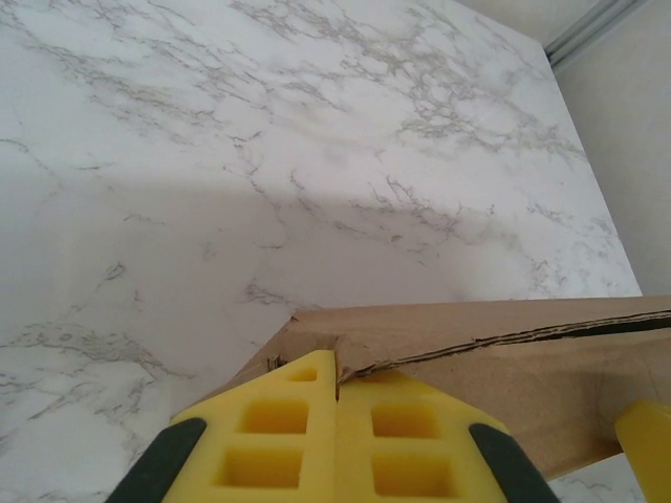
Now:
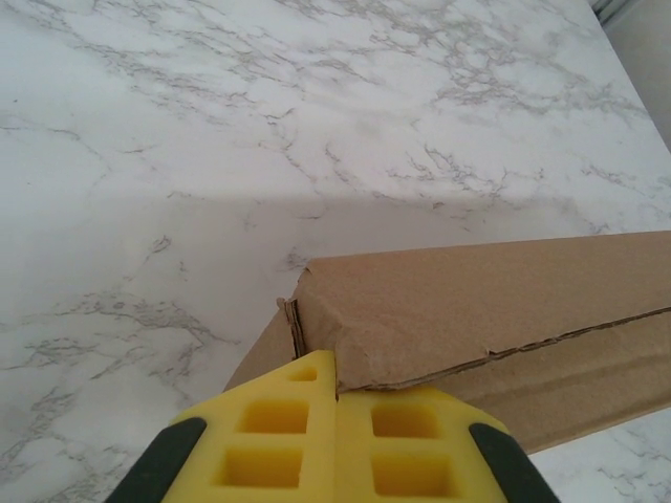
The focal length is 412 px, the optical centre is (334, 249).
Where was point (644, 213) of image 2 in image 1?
[578, 251]
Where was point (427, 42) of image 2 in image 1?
[395, 72]
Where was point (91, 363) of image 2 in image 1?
[30, 401]
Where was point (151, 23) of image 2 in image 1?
[115, 28]
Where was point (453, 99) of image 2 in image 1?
[416, 131]
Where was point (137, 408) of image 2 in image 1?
[80, 449]
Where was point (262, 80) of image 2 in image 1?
[230, 99]
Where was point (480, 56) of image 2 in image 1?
[443, 89]
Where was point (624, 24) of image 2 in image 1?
[571, 69]
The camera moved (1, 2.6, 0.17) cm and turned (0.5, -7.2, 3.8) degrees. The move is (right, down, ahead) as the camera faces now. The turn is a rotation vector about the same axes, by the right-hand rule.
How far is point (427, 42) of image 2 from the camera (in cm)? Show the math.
In image 1: (395, 72)
Lens distortion: small
With the camera's turn undone = (395, 72) rotated by (-0.5, 7.2, -3.8) degrees = (437, 66)
Shift in y = 66 - 42 = 24 px
Pixels from centre = 66 - 249 = -183 px
Depth = (focal length * move down - pixels from centre * move ahead) / shift = (412 * 2.6 - (-183) * 0.17) / 24 = (1071.2 - (-31.11)) / 24 = 1102.31 / 24 = 45.9 cm
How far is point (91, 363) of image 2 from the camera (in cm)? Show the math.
In image 1: (30, 401)
Lens distortion: small
With the camera's turn undone = (30, 401) rotated by (-0.5, 7.2, -3.8) degrees = (112, 410)
Shift in y = 410 - 363 = 47 px
Pixels from centre = 410 - 249 = 161 px
Depth = (focal length * move down - pixels from centre * move ahead) / shift = (412 * 2.6 - 161 * 0.17) / 47 = (1071.2 - 27.37) / 47 = 1043.83 / 47 = 22.2 cm
